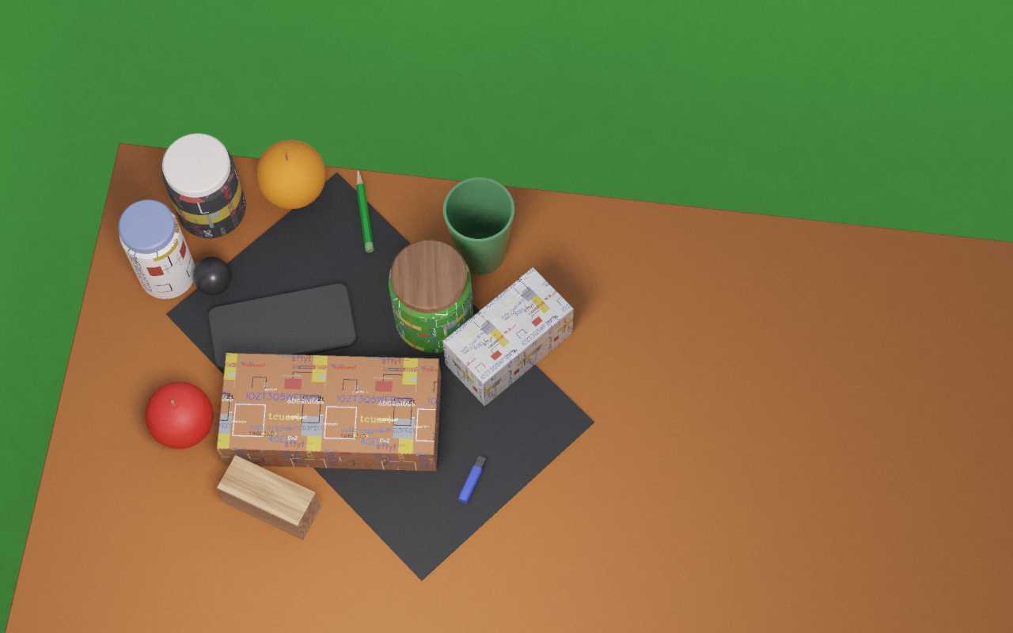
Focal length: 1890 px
How about the jar seen at <203, 186>, does it exceed 14 centimetres across? Return JSON.
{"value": false}
Measure the width of the block seen at <269, 497> from the image. Answer in centimeters. Return JSON.
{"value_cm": 5}
Can you estimate how wide the box seen at <508, 336> actually is, in centimeters? Return JSON.
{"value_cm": 9}
real length of the box seen at <508, 336>, in centimeters? Return JSON.
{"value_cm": 14}
Can u tell how long the block seen at <269, 497> is
Answer in centimeters. Return JSON.
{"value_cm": 10}
Tell me the distance from the viewpoint to the jar seen at <203, 186>. Answer in centimeters. Return JSON.
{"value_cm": 203}
Depth of the pencil from the viewer, in centimeters? Return JSON.
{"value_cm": 213}
